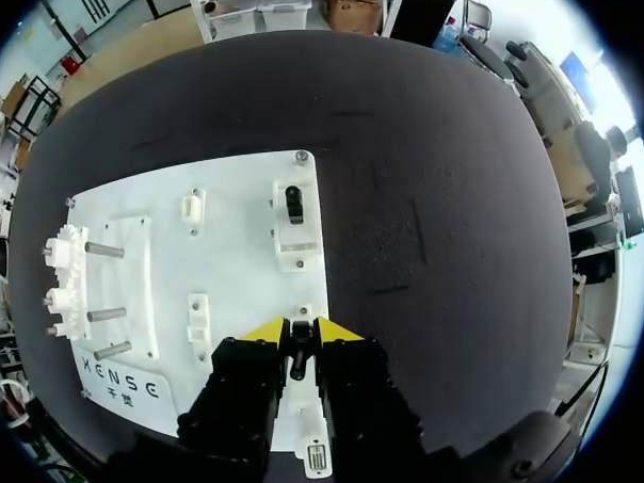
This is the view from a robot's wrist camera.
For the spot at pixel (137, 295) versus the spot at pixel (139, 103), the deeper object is the spot at pixel (139, 103).
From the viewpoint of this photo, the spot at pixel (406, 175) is 18.2 cm away.
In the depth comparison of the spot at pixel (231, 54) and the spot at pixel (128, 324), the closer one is the spot at pixel (128, 324).
